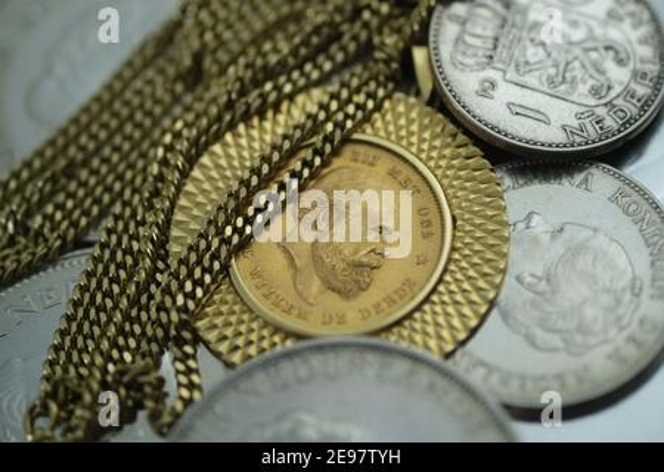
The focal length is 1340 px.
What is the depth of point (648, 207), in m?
0.13
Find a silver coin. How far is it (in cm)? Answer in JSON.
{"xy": [343, 400], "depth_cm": 12.4}
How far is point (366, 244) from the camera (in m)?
0.13
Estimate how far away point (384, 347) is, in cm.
12.5
